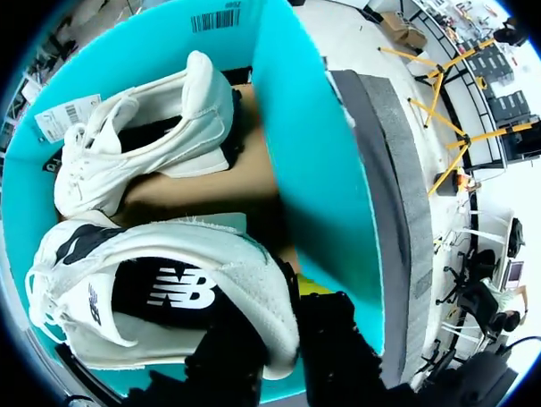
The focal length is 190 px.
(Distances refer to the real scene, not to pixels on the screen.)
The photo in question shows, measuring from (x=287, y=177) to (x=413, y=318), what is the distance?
41.5 cm

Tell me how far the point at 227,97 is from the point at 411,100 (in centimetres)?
190.5

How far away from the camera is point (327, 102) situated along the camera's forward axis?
0.080 m

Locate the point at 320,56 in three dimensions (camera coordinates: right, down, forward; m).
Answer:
(0.023, -0.073, 0.070)

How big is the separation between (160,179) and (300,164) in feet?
0.559

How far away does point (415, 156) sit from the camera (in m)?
0.268

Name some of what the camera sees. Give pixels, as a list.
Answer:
- shoe [228,264]

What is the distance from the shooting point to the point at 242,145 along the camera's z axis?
21.3cm

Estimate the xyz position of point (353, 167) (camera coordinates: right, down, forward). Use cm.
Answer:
(3.7, -1.6, 7.7)

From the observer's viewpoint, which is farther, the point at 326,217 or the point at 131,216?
the point at 131,216

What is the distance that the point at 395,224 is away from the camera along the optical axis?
25.2 cm

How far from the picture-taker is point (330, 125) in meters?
0.084

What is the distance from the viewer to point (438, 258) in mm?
1219

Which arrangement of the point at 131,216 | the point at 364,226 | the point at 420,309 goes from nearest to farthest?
the point at 364,226 < the point at 131,216 < the point at 420,309

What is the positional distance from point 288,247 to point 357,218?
14.0 centimetres

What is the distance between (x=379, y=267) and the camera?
0.075 metres

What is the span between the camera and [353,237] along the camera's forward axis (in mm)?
92

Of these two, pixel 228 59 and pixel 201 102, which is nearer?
pixel 201 102
